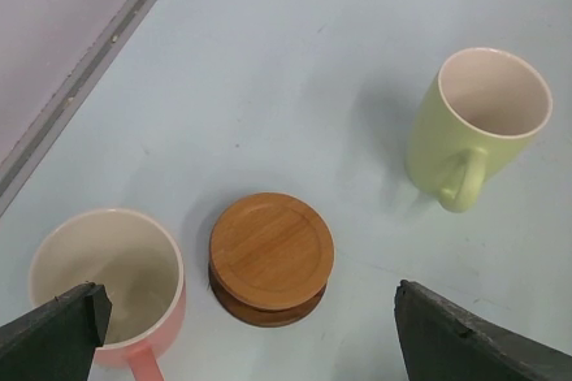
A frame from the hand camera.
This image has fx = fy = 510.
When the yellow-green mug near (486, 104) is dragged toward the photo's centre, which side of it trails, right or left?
right

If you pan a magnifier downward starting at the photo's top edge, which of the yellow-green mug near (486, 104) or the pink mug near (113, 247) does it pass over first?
the yellow-green mug

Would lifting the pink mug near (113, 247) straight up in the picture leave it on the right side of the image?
no

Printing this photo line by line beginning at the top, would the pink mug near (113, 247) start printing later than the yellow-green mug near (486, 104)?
yes

